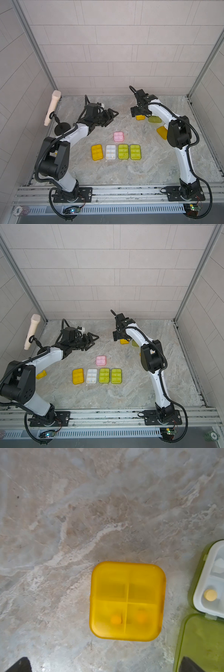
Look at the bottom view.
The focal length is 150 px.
If you want to line up with the small square orange pillbox at <127, 601>, is it a left or a right move? Use a full sentence. With respect to the fingers, the small square orange pillbox at <127, 601> is located on the right.
Determine the axial distance between the fingertips and the small square orange pillbox at <127, 601>. Answer in cm. Use a full sentence. The along-axis distance from the fingertips to the small square orange pillbox at <127, 601> works out to 6.3 centimetres.
